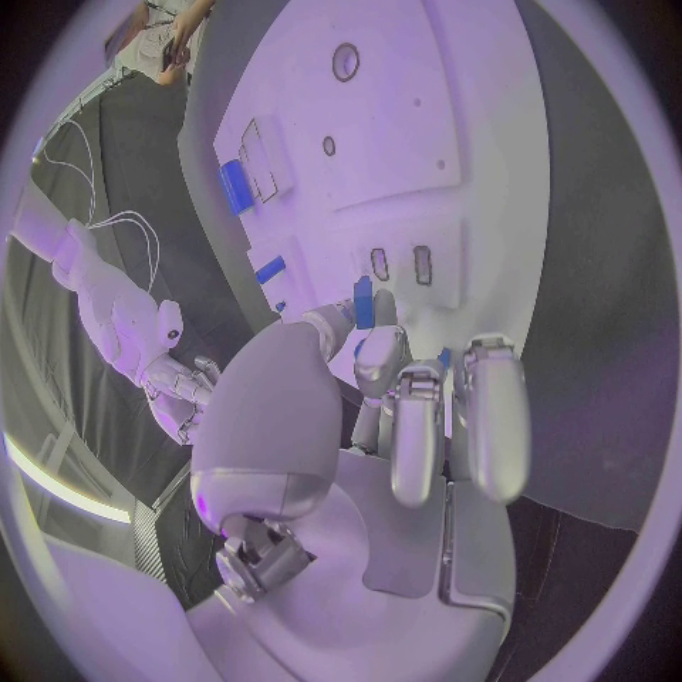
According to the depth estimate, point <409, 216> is 5 in from the camera.
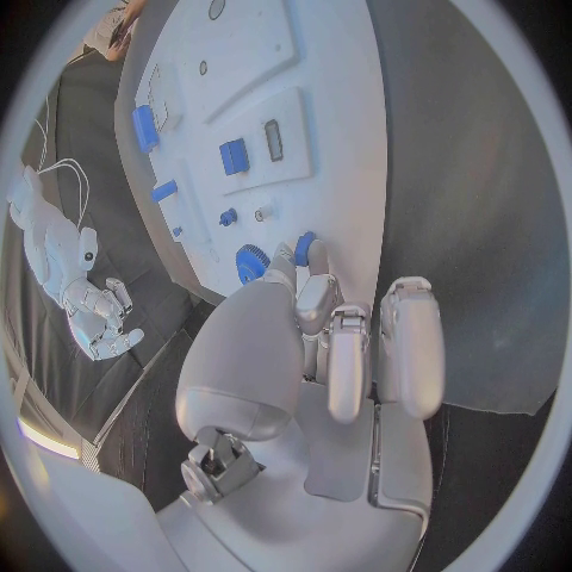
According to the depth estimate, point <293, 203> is 5 in from the camera.
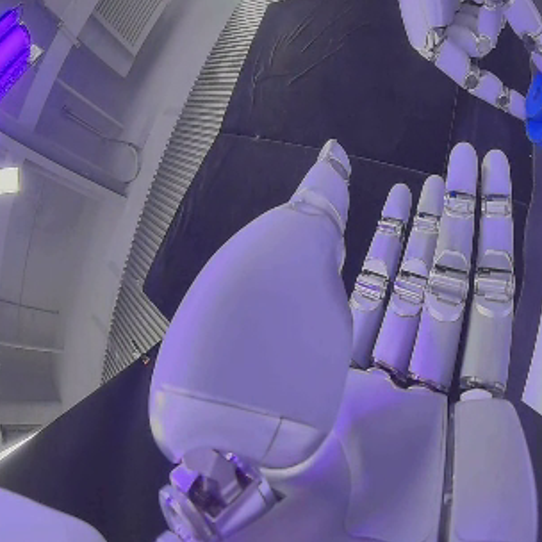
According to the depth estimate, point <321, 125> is 31 in from the camera.
